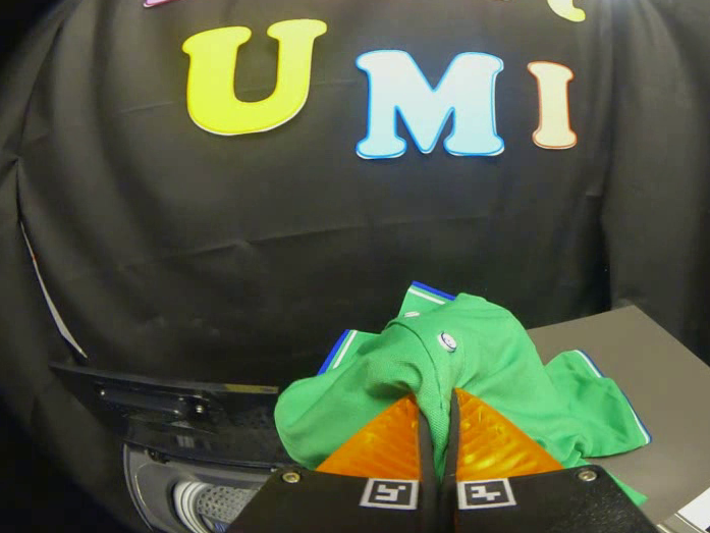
Of the two, the point at (179, 372) and the flat grey panel @ (652, 391), the farther is the point at (179, 372).
Of the two, the point at (463, 203) and the point at (209, 126), the farther is the point at (463, 203).
Of the two, the point at (578, 476) and the point at (207, 158), the farther is the point at (207, 158).
The camera is separated from the point at (319, 223) by 76.2 cm.
The point at (562, 121) sits 69.0 cm from the camera.
Between the point at (209, 126) and the flat grey panel @ (652, 391), the distance is 89.0 cm.
